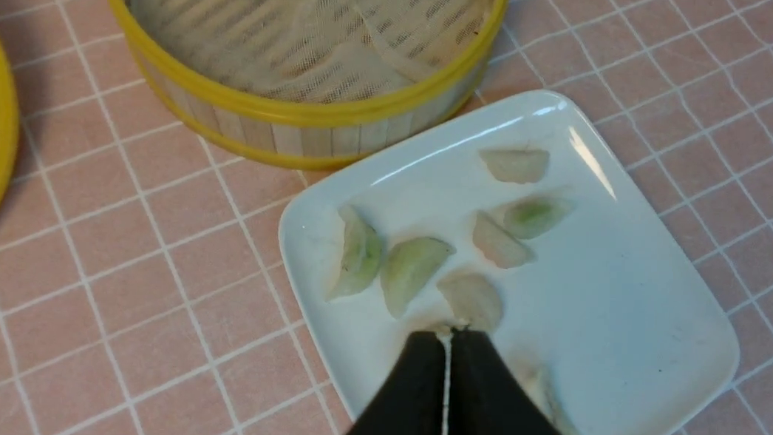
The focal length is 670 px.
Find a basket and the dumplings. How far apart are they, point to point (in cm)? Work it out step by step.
Basket: pixel (292, 115), depth: about 38.3 cm
Dumplings: pixel (409, 269), depth: about 40.9 cm
Offset across the image: about 11.3 cm
Depth offset = 40.9 - 38.3 = 2.6 cm
Total distance = sqrt(offset across the image^2 + depth offset^2) = sqrt(11.3^2 + 2.6^2) = 11.6 cm
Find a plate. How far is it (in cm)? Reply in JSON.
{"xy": [624, 296], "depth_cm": 43.9}
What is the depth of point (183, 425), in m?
0.377
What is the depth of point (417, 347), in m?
0.108
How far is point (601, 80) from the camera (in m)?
0.519
